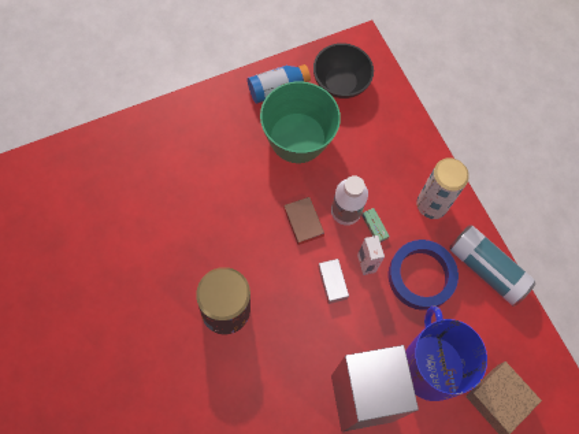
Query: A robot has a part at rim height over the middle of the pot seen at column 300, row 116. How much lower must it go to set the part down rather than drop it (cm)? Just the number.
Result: 8
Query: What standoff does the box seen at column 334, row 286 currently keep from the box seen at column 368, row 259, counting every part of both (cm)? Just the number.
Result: 3
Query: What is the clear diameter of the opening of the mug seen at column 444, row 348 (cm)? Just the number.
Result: 10
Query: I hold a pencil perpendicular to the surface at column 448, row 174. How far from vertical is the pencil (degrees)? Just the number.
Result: 0
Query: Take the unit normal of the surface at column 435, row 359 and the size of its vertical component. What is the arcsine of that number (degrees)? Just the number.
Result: 90
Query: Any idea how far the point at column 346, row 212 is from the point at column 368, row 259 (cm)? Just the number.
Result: 8
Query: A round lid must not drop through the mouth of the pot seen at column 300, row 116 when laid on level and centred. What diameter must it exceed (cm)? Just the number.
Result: 12
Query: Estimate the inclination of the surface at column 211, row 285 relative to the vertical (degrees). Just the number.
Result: 89
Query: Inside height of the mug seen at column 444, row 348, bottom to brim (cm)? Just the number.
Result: 11
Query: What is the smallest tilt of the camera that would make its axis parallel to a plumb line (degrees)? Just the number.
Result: 20
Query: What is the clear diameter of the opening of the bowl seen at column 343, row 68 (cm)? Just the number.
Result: 10
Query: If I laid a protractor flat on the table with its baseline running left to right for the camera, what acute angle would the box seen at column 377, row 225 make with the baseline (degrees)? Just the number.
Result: 64
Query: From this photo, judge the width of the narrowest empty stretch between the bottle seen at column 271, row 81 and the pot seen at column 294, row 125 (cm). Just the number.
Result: 2
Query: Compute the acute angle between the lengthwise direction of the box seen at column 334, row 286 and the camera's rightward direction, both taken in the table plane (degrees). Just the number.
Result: 76
